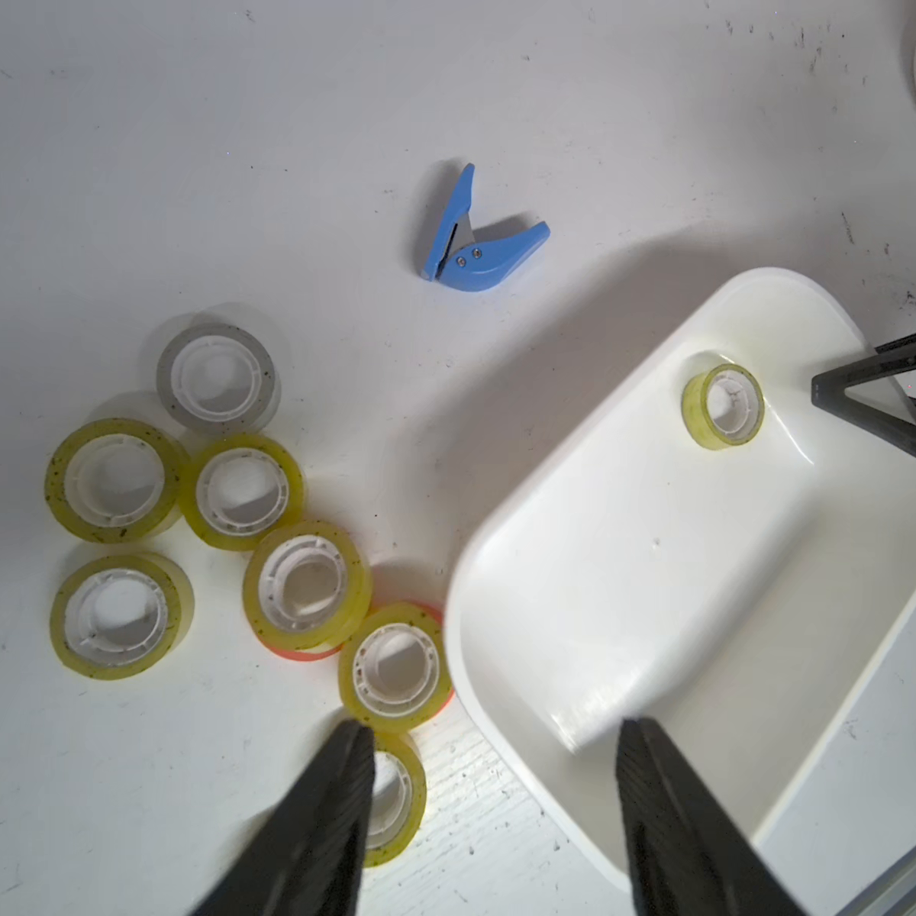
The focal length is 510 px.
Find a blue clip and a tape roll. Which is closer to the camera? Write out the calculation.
Blue clip: pixel (470, 265), depth ≈ 25.1 cm
Tape roll: pixel (124, 602), depth ≈ 21.8 cm
Comparison: 21.8 < 25.1
Answer: tape roll
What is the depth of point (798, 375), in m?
0.283
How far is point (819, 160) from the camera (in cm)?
34.6
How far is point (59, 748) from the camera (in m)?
0.207
